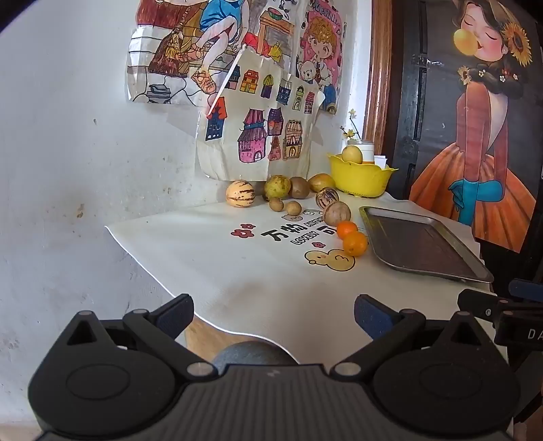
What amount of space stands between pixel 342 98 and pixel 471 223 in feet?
2.362

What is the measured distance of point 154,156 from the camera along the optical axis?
34.1cm

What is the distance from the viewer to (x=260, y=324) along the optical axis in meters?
0.188

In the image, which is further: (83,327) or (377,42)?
(377,42)

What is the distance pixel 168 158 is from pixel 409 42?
1.078 m

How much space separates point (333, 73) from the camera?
2.104ft

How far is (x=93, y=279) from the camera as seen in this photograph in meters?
0.307

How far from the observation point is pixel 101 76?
0.223 meters

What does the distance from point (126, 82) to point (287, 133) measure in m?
0.390

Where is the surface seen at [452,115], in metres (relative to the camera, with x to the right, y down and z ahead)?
(0.716, -0.475, 0.728)

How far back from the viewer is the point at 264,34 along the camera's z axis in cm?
39.9

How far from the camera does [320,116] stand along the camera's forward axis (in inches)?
26.23

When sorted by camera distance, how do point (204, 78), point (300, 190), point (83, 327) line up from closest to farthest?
point (83, 327) < point (204, 78) < point (300, 190)

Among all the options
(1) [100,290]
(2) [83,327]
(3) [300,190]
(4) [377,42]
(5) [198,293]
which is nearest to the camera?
(2) [83,327]

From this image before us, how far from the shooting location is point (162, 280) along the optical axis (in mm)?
223

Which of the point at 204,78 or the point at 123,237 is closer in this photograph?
the point at 123,237

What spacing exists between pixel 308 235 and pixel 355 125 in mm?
592

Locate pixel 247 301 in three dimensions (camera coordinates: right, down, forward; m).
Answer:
(-0.022, 0.058, 0.213)

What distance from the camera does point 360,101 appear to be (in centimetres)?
74.1

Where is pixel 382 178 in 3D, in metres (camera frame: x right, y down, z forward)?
(0.309, -0.157, 0.650)

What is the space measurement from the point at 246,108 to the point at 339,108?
0.432 metres

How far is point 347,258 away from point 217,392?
28.7 cm
